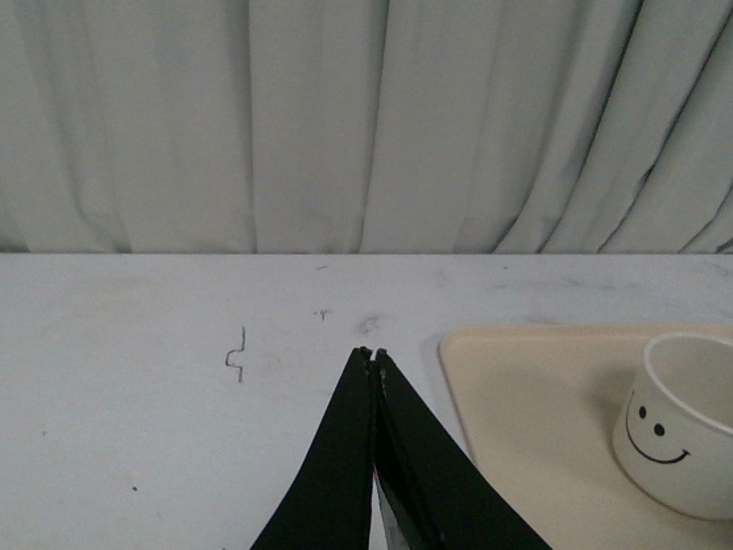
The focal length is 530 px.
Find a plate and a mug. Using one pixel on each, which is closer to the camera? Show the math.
Plate: at (522, 405), depth ≈ 42.3 cm
Mug: at (679, 442), depth ≈ 32.0 cm
Compare the depths: 32.0 < 42.3
Closer: mug
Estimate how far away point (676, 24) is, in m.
0.46
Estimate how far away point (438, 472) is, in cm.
6.8
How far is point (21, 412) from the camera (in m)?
0.41
